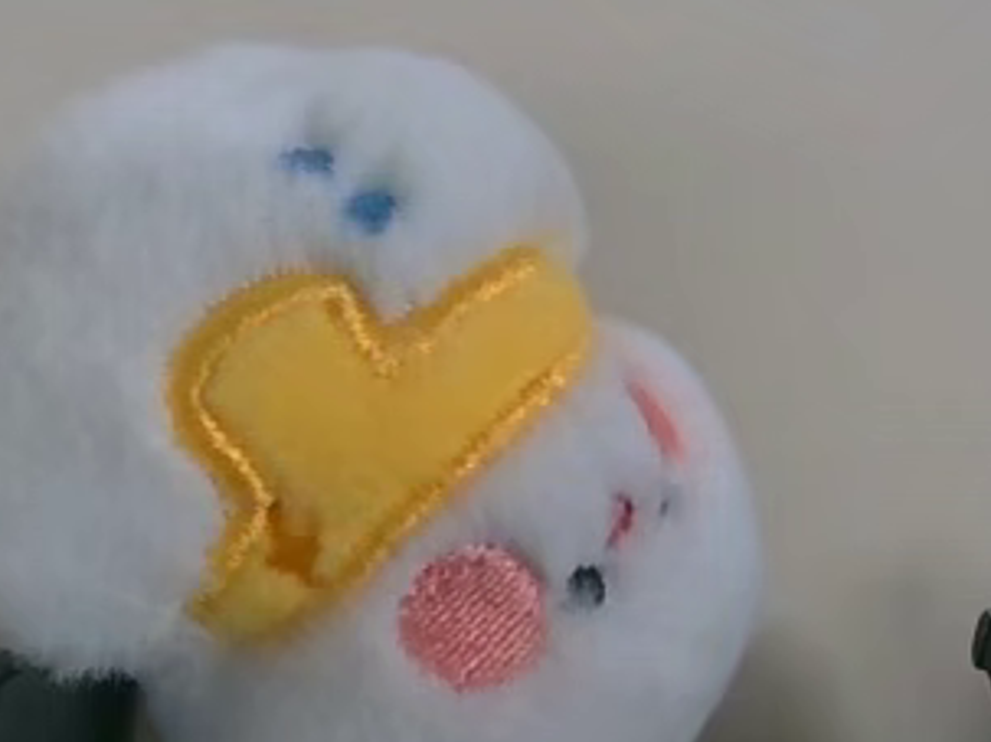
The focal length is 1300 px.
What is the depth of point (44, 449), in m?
0.08
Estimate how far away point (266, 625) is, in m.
0.08
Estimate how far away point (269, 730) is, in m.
0.08
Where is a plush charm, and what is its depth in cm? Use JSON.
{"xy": [282, 436], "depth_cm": 8.0}
